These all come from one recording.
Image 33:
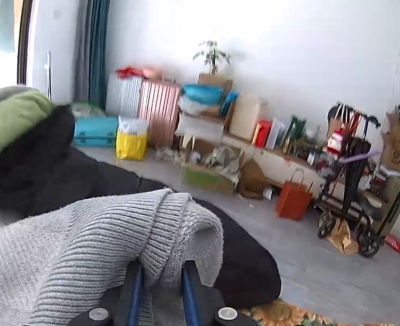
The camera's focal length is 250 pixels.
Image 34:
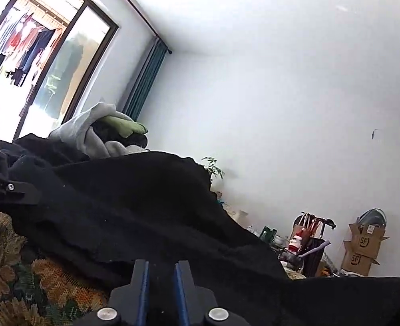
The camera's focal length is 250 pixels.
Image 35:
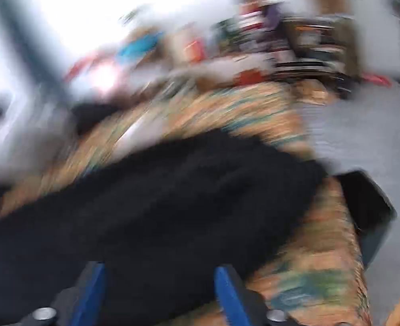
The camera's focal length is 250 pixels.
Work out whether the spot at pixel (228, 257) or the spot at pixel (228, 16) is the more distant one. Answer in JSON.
{"estimate": "spot at pixel (228, 16)"}
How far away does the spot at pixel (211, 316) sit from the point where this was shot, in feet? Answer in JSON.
{"estimate_ft": 0.4}
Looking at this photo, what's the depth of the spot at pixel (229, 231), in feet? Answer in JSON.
{"estimate_ft": 0.6}
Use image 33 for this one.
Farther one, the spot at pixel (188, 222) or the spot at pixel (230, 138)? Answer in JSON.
{"estimate": "spot at pixel (230, 138)"}
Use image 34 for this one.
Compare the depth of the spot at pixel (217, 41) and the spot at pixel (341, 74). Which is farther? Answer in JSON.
{"estimate": "spot at pixel (217, 41)"}
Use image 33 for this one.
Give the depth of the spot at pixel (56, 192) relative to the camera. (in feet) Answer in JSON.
{"estimate_ft": 0.7}
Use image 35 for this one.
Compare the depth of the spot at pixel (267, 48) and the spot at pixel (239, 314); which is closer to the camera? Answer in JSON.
{"estimate": "spot at pixel (239, 314)"}
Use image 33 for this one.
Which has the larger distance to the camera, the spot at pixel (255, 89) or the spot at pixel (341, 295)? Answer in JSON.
{"estimate": "spot at pixel (255, 89)"}
